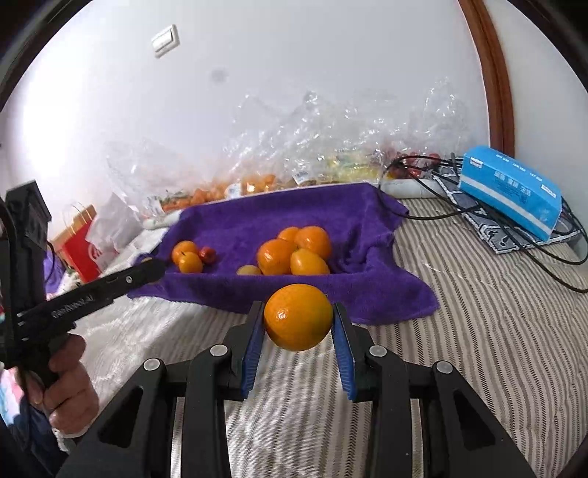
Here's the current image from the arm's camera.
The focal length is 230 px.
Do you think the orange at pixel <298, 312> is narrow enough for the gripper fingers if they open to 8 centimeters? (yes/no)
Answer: Yes.
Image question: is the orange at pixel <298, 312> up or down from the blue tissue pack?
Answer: Down.
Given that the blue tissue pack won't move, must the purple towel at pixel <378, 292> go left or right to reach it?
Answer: Right.
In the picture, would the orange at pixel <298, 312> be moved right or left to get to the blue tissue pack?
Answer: Right.
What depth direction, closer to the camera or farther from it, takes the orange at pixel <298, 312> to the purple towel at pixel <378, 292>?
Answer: Farther.
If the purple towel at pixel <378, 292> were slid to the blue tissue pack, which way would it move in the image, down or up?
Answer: Up.
